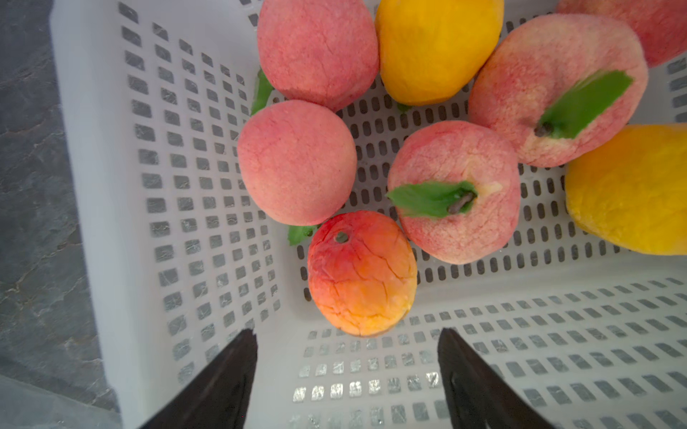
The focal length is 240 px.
**What is the distance between the camera and the surface at 585,348, in centimeters?**
12.7

**I'd like the distance from the camera to the red-orange fruit seen at 362,275. Measure in centimeters.**
11.7

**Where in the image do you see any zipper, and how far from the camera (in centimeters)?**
Not visible.

**Any basket among yellow fruit in view?**
Yep.

**Distance between the surface at 408,327 and the surface at 335,190 please
Measure in centimeters.**
10.4

**Give the pixel coordinates of a leafed peach.**
454,192

